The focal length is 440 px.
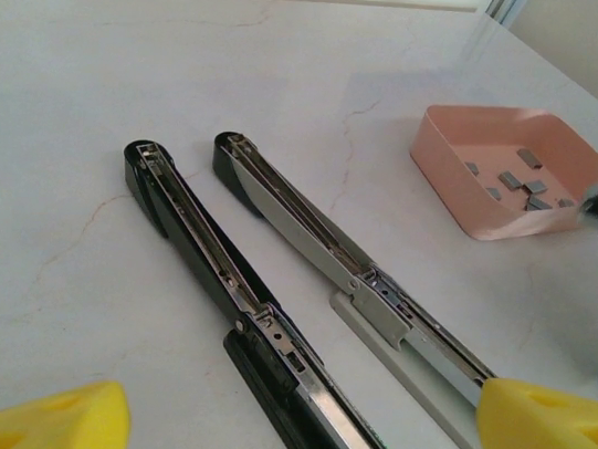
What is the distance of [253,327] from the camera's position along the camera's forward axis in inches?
8.44

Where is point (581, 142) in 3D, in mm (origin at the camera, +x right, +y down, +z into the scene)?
(279, -81, 431)

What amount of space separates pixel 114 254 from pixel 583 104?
0.652 meters

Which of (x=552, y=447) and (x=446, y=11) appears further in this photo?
(x=446, y=11)

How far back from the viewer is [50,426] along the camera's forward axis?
0.070 meters

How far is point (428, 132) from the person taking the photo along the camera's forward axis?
37.6cm

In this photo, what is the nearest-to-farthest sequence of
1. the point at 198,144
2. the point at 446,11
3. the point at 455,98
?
the point at 198,144 → the point at 455,98 → the point at 446,11

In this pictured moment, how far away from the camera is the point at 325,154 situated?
1.219 ft

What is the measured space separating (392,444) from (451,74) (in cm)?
47.1

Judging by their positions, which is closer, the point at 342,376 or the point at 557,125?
the point at 342,376

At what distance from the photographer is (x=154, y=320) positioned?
0.232 m

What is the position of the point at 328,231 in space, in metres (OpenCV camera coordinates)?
(0.019, 0.005, 0.274)

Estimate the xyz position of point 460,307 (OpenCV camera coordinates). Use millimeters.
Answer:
(112, 58, 300)

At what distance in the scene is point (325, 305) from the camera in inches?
10.61

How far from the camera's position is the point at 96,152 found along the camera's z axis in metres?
0.300

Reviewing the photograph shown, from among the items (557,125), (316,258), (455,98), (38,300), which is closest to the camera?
(38,300)

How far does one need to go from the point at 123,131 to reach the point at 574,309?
1.205 ft

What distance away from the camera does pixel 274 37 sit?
485 millimetres

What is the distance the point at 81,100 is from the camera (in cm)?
33.0

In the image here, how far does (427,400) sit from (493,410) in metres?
0.170

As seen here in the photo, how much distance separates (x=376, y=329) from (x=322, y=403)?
73 millimetres

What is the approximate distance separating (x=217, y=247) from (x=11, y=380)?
0.115 meters
